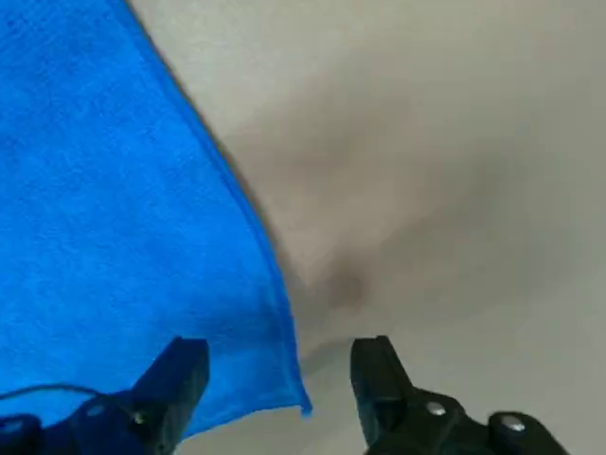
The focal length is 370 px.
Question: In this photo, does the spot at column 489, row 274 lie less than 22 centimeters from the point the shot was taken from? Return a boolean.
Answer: True

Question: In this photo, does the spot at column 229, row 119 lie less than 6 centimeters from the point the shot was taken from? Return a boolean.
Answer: False

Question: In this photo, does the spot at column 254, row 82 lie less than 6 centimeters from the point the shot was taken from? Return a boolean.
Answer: False

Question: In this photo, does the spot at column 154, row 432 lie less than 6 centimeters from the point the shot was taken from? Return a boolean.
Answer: False

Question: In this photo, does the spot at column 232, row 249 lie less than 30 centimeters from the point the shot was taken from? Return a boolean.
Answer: True

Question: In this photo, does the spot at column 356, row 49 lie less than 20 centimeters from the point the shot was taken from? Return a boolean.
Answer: True

